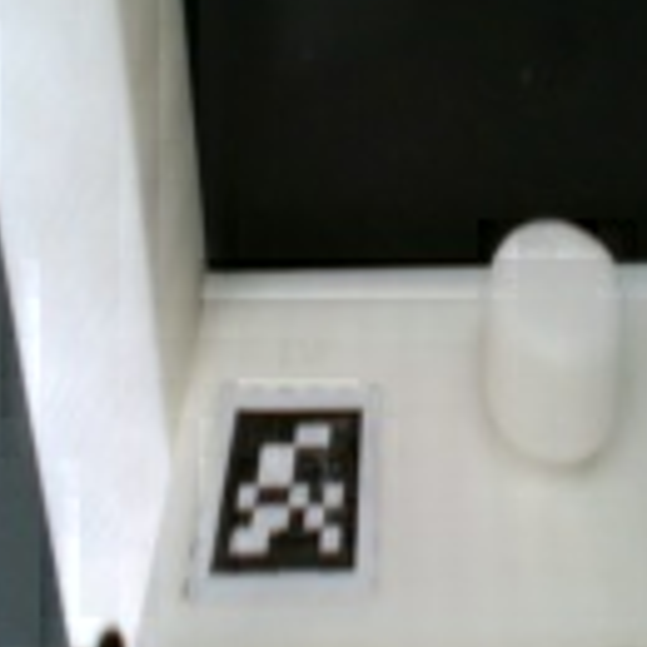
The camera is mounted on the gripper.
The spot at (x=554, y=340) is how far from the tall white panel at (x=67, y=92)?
6.8 centimeters
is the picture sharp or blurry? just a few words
blurry and low-res
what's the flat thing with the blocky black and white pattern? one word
marker
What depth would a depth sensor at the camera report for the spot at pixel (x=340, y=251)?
14.0 centimeters
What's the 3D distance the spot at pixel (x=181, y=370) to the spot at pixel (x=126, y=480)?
1.2 centimeters
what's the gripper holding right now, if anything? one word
nothing
